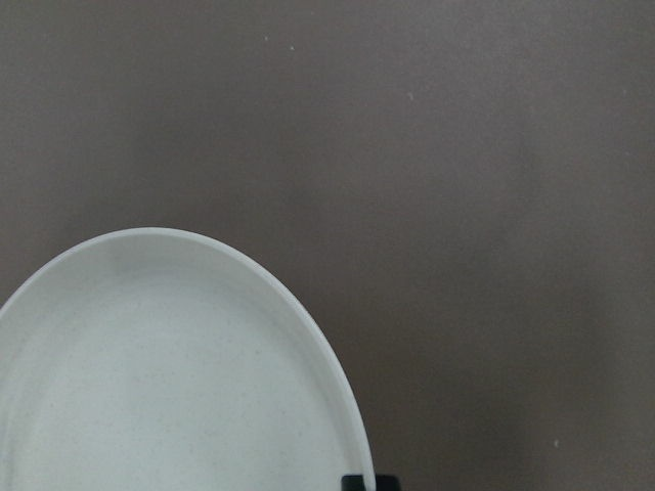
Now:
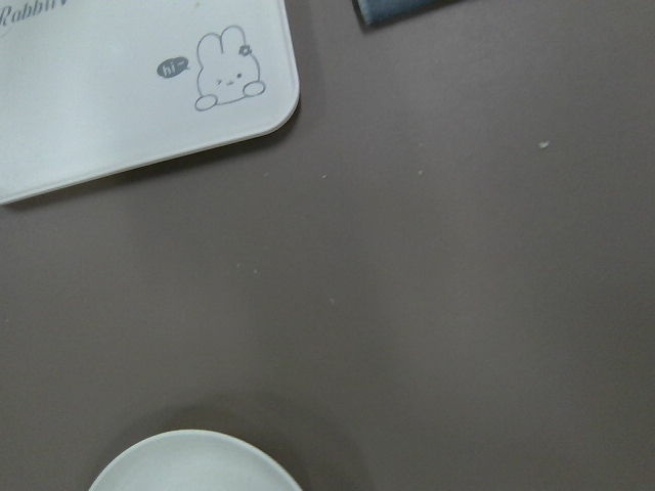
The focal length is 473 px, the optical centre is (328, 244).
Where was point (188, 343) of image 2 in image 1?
[172, 146]
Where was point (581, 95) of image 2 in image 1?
out of view
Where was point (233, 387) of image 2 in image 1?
[234, 217]
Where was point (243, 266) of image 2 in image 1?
[273, 37]
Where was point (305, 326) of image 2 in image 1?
[362, 131]
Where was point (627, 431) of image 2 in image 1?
out of view
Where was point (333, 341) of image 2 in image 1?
[404, 155]
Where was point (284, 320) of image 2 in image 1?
[328, 120]
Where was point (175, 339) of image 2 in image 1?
[152, 139]
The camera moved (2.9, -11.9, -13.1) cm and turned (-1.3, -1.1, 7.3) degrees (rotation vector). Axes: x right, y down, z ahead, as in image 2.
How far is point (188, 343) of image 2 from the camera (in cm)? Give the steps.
Match in image 1: (172, 146)
Lens distortion: small
Without the rotation = (172, 146) rotated by (1.3, 1.1, -7.3) degrees = (169, 155)
Parallax in y = 155 - 343 = -188 px
Pixels from centre = 155 - 244 = -89 px
Depth = (focal length * move down - pixels from centre * move ahead) / parallax = (473 * (-11.9) - (-89) * (-13.1)) / (-188) = (-5628.7 - 1165.9) / (-188) = -6794.6 / (-188) = 36.1 cm
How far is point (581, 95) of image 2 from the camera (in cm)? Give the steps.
Match in image 1: out of view, so can't triangulate
Depth by eye ~ 32.4 cm
